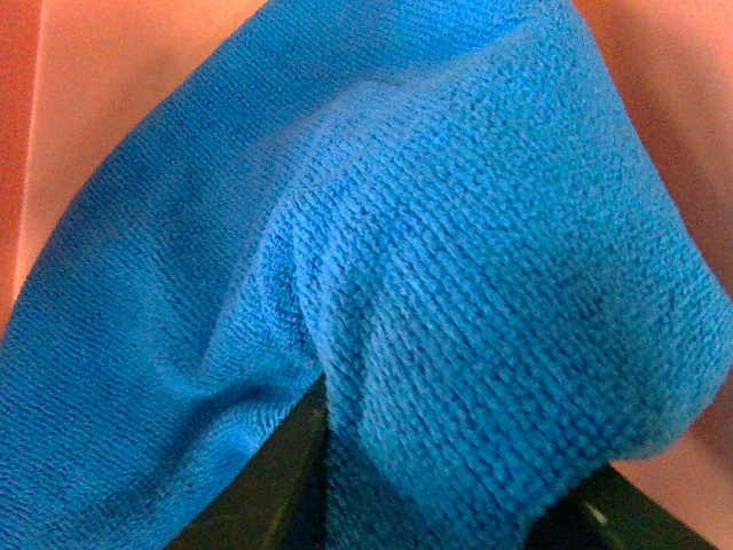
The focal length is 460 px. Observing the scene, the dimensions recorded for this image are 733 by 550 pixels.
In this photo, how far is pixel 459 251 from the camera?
64mm

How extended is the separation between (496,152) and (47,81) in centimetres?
18.7

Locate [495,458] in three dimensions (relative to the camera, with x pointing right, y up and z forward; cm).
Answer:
(1.7, -2.4, 6.0)

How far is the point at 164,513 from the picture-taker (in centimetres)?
10.0

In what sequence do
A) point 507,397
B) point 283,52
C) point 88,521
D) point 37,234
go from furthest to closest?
point 37,234
point 283,52
point 88,521
point 507,397

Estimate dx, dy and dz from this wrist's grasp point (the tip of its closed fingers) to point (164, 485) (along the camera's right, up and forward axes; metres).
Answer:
(-0.054, -0.024, 0.003)

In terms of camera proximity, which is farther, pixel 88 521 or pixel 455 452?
pixel 88 521

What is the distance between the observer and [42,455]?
0.11m

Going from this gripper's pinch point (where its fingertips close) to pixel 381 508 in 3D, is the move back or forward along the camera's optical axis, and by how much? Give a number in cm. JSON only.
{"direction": "back", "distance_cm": 3.3}

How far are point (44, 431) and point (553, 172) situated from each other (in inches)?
4.89

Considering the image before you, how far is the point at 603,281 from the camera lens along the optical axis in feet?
0.21

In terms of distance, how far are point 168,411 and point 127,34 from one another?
151 mm

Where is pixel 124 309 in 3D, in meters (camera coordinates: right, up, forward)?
(-0.064, -0.008, 0.119)

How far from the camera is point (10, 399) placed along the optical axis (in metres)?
0.11

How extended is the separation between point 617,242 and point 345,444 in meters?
0.05

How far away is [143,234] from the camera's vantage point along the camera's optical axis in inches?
4.99

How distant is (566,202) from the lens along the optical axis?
6.8cm

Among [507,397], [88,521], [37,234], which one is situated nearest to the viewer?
[507,397]

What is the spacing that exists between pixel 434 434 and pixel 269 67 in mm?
113

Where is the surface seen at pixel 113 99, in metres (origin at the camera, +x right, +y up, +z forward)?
(-0.097, 0.070, 0.174)

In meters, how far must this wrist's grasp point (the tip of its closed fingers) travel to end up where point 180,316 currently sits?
0.06

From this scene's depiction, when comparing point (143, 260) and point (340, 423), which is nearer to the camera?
point (340, 423)

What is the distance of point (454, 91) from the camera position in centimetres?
7.5

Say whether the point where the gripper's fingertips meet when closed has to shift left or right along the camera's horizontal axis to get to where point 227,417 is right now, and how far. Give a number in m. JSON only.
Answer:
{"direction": "left", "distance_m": 0.040}

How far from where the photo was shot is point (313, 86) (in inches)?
4.81

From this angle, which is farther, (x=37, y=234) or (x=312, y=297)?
(x=37, y=234)

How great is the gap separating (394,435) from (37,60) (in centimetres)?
20.1
